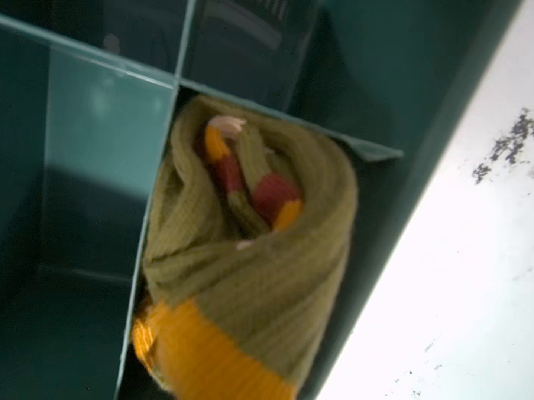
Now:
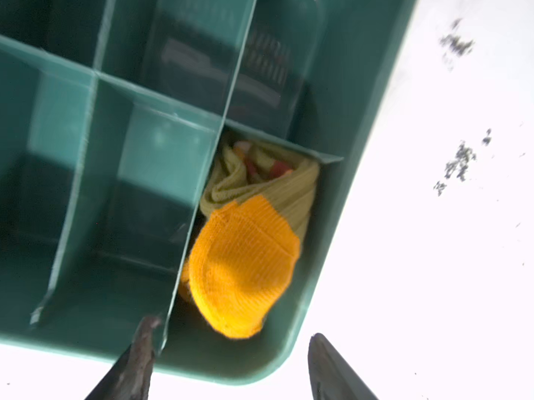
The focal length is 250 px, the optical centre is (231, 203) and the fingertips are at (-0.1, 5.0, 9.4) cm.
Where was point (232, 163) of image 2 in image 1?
[183, 170]
